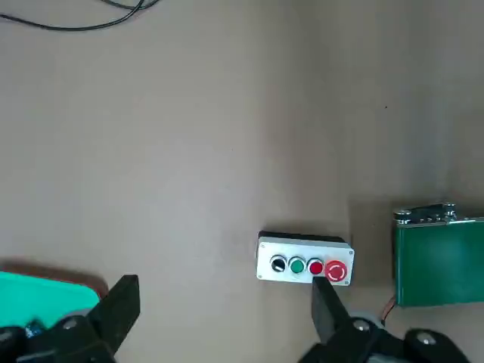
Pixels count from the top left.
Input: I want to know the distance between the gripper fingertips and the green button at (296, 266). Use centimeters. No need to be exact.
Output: ~39 centimeters.
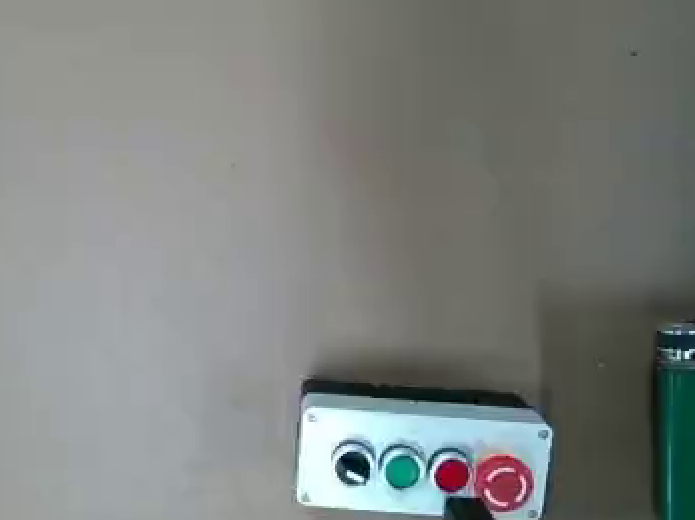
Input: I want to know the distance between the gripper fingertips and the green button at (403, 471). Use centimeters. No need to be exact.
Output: ~39 centimeters.
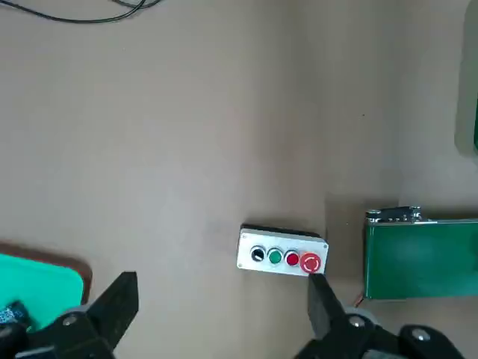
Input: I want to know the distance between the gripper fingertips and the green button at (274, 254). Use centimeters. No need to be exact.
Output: ~41 centimeters.
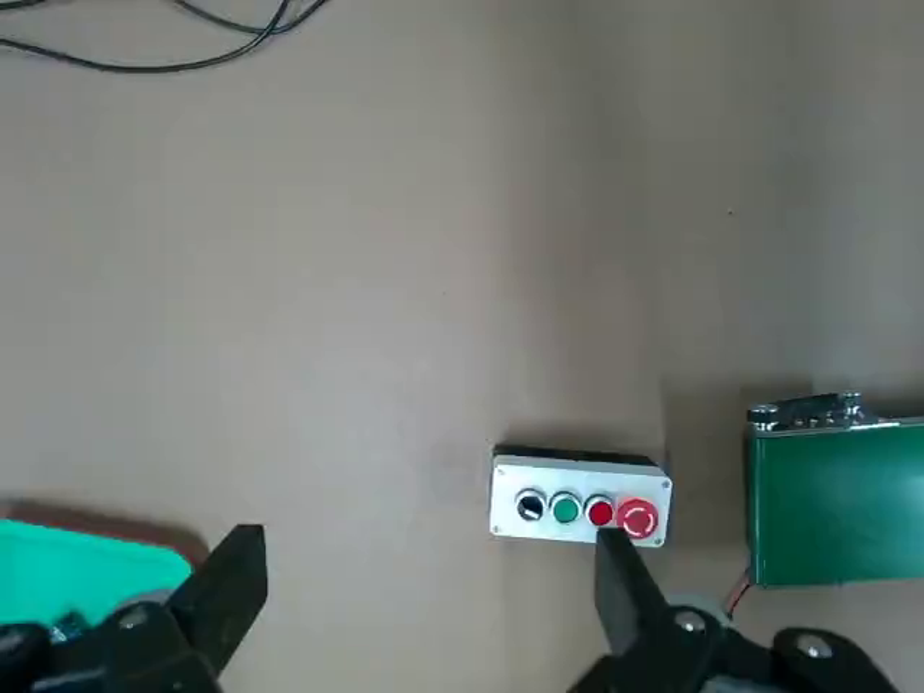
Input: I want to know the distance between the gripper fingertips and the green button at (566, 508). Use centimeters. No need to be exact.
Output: ~39 centimeters.
